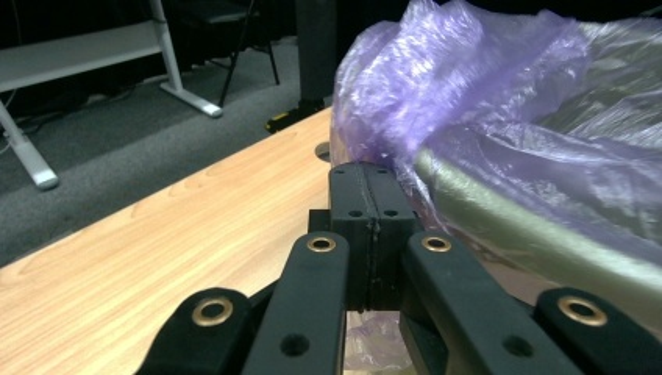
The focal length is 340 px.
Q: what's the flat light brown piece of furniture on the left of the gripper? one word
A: table
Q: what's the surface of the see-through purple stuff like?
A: crinkly and shiny
Q: Do you think point 470,272 or point 313,52 is closer to the camera?
A: point 470,272
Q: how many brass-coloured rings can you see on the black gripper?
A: four rings
